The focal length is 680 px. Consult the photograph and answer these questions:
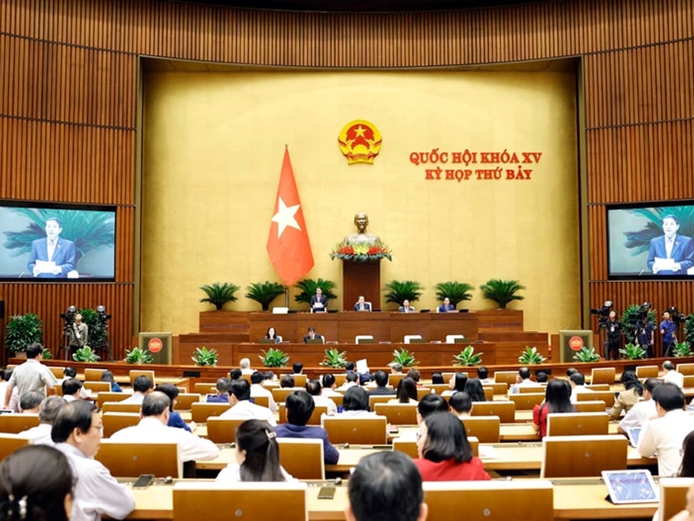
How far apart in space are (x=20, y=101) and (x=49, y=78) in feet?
2.56

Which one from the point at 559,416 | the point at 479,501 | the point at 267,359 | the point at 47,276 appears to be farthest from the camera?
the point at 47,276

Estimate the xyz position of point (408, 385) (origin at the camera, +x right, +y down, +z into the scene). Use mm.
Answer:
(519, 1047, 5723)

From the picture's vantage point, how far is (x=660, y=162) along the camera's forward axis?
563 inches

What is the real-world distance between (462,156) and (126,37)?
798 cm

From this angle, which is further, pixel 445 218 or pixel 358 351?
pixel 445 218

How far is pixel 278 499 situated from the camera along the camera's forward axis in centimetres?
219

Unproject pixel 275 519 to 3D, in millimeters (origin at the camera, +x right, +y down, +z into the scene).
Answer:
(-228, 831, 2192)

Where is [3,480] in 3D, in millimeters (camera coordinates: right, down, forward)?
(-798, 510, 1599)

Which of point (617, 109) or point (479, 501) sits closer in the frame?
point (479, 501)

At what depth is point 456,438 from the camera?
2609 mm

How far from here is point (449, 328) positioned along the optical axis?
41.5 feet

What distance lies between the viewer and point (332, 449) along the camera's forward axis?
364cm

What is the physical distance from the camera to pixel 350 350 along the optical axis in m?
11.8

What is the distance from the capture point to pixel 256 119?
1609 centimetres

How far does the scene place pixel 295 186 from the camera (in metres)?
15.7

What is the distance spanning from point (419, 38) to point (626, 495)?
47.5 ft

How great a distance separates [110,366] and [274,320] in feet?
9.96

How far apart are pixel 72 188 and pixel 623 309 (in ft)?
39.0

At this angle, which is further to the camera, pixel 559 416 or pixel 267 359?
pixel 267 359

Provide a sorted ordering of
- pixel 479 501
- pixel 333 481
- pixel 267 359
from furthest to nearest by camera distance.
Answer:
pixel 267 359
pixel 333 481
pixel 479 501

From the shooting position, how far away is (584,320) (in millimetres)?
15496

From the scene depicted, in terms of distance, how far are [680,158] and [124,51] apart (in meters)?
12.0
